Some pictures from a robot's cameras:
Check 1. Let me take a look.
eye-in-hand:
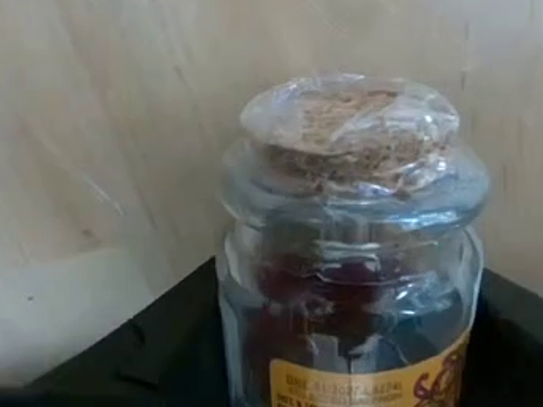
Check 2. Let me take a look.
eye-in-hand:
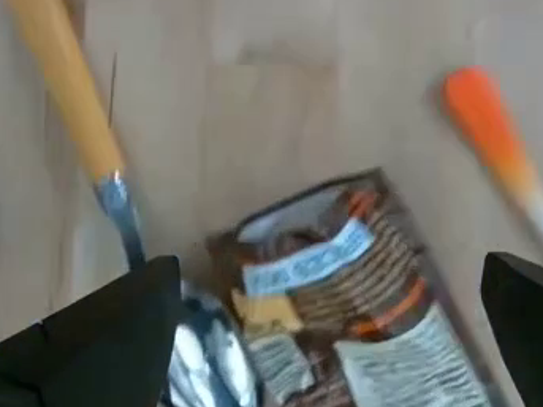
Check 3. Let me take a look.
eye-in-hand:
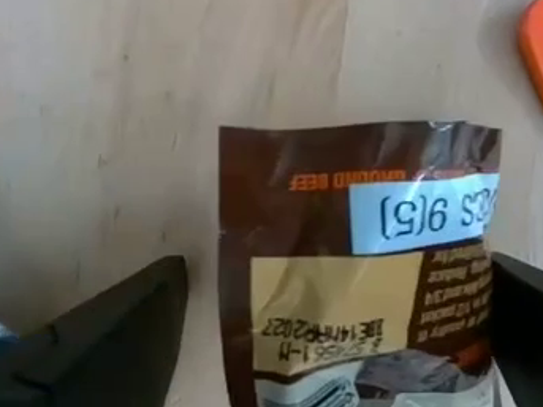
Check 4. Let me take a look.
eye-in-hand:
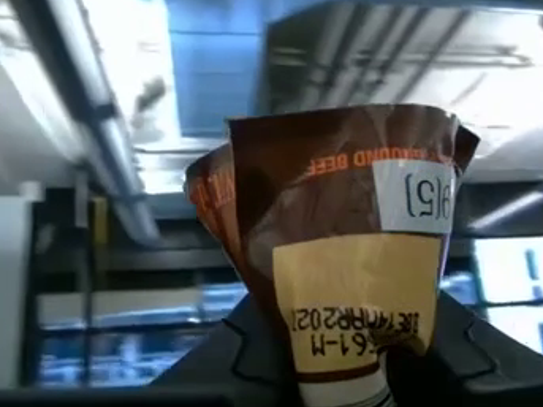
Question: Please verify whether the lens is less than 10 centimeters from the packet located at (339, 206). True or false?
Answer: True.

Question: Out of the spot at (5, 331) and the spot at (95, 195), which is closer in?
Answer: spot at (5, 331)

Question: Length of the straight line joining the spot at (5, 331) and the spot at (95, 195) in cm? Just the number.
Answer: 141.9

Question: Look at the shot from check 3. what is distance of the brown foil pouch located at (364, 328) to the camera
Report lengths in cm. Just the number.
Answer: 7.2

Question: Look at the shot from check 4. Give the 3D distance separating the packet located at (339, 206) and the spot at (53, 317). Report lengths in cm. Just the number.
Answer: 502.4

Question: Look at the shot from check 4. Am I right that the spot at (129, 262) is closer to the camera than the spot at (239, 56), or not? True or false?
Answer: False.

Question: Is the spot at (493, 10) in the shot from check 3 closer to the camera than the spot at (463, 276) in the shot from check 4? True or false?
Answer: True.

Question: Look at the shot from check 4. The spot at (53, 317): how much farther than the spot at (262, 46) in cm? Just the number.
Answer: 207.2

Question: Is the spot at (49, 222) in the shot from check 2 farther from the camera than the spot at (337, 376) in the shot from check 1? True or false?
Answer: True.

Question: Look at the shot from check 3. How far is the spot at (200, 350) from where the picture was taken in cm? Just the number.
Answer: 11.1

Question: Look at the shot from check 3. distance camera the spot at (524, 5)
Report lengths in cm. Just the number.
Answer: 10.0

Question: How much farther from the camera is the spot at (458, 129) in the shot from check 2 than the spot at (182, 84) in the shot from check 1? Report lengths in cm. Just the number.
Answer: 8.1

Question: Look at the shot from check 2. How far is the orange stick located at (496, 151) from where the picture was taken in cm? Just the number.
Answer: 16.3

